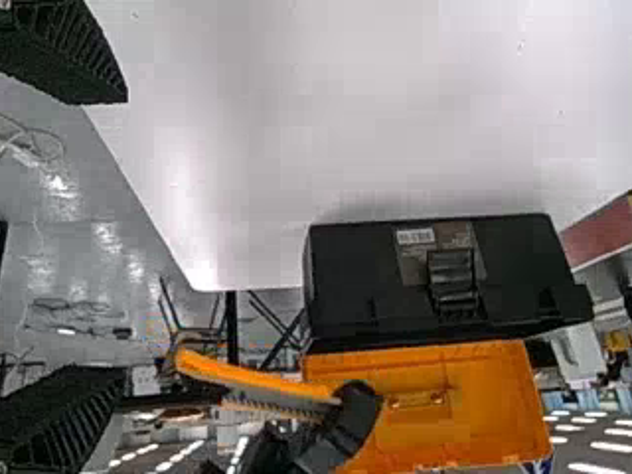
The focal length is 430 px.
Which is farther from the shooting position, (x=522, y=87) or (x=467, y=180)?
(x=467, y=180)

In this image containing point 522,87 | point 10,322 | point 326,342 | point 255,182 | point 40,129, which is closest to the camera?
point 522,87

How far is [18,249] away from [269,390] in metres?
2.680

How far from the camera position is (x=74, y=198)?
1.912 metres

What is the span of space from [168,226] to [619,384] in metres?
9.064

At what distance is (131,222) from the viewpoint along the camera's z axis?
7.273 feet

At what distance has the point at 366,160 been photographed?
42.5 cm

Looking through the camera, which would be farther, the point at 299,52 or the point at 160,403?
the point at 160,403

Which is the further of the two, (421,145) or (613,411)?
(613,411)

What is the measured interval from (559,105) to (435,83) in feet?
0.410

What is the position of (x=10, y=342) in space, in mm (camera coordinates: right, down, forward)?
(-3716, 1291, 4949)

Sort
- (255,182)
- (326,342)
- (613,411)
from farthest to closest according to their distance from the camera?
(613,411) > (326,342) > (255,182)

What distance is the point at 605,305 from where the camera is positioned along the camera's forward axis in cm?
615.3

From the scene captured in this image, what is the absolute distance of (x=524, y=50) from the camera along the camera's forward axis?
0.306 m

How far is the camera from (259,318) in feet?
14.956

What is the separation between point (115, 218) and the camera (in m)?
2.147

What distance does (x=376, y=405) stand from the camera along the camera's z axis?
31.5cm

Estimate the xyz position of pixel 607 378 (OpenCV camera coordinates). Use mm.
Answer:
(4957, 2418, 7605)

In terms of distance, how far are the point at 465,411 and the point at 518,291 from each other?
0.256 m

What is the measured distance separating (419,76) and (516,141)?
0.514ft

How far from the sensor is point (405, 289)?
20.95 inches

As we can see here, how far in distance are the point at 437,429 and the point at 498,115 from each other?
0.500 m

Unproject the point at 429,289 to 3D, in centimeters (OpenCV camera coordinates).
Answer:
(13.7, 6.4, 53.3)
